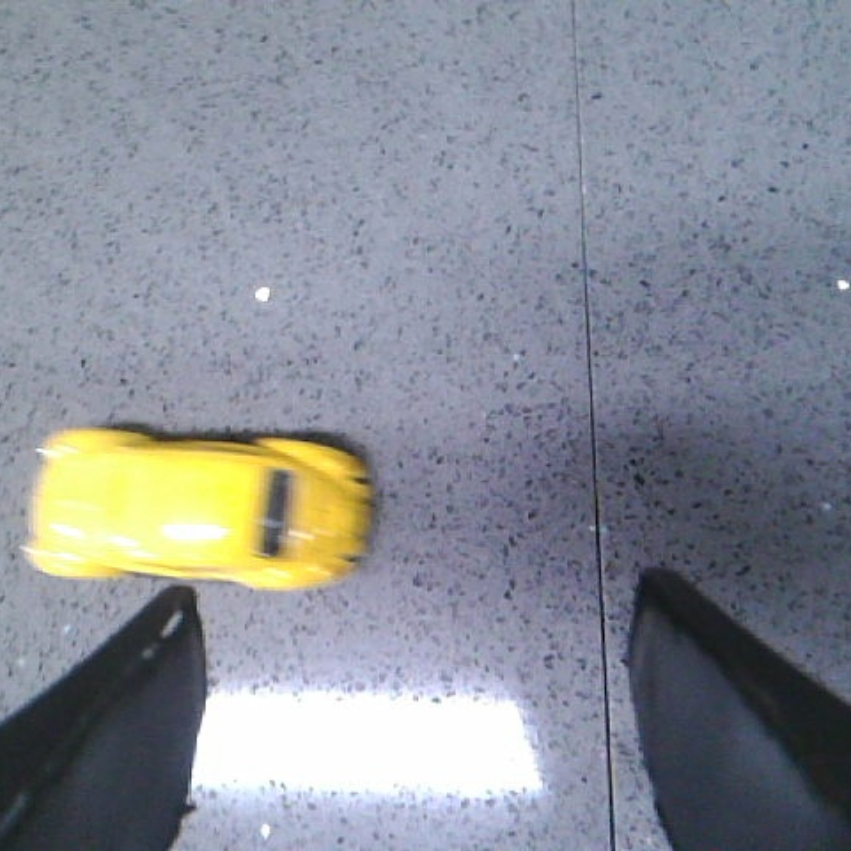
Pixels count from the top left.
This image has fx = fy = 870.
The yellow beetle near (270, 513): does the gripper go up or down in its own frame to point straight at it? The gripper should go down.
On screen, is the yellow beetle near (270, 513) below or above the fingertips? In the photo, the yellow beetle near (270, 513) is above the fingertips.
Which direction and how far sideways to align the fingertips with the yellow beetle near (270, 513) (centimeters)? About 5 cm to the left.
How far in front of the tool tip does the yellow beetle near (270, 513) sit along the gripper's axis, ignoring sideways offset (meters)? 0.13 m from the fingertips.
